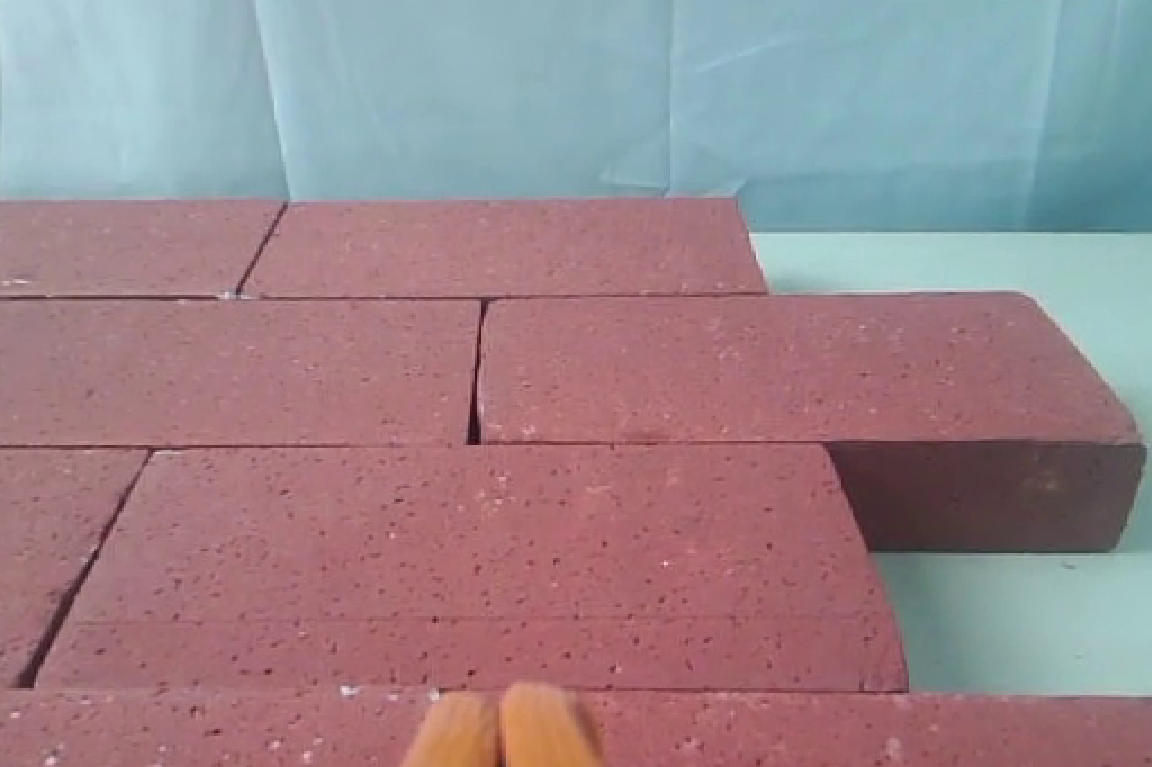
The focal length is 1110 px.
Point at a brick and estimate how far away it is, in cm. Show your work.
Pixel: (975, 435)
Edges: (482, 421), (1132, 421)
Apparent size = 1132 - 482 = 650 px
True size ≈ 23.0 cm
Distance = focal length * true size / apparent size = 1110 * 23.0 / 650 = 39.3 cm
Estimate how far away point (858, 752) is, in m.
0.274
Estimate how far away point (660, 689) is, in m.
0.294
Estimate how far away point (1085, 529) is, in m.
0.408
